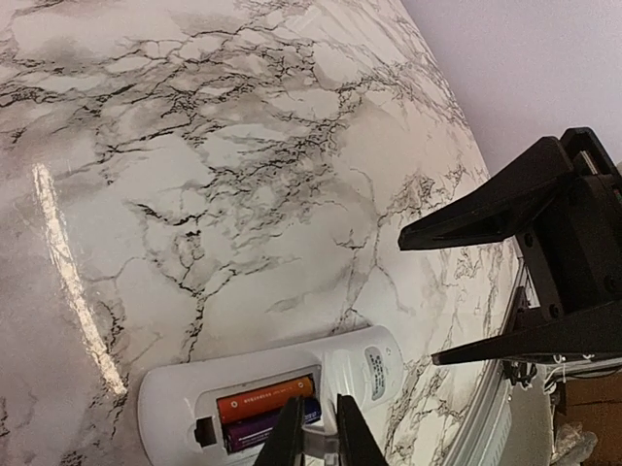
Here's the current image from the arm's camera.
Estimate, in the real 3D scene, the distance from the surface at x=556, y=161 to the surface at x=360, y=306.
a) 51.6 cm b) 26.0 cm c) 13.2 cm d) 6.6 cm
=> c
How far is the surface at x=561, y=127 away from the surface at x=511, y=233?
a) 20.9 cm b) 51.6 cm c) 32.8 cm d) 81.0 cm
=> b
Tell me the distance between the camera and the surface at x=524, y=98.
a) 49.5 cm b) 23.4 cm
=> a
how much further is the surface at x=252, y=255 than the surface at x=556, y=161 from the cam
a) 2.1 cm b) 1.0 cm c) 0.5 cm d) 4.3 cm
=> d
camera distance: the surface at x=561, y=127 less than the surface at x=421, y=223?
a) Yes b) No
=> b
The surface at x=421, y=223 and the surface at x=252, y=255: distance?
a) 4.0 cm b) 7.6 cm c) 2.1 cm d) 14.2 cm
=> b
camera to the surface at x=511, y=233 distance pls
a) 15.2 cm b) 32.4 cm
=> a
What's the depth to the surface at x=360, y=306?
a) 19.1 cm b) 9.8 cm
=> a
